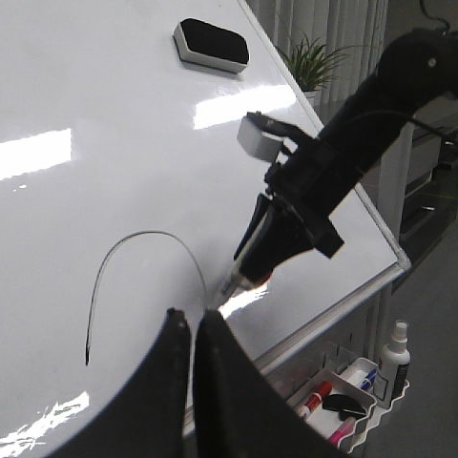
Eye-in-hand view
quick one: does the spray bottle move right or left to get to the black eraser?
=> Left.
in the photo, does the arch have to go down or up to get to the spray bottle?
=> Down.
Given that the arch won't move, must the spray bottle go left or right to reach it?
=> Left.
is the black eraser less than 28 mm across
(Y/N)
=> N.
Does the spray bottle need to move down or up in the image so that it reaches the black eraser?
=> Up.
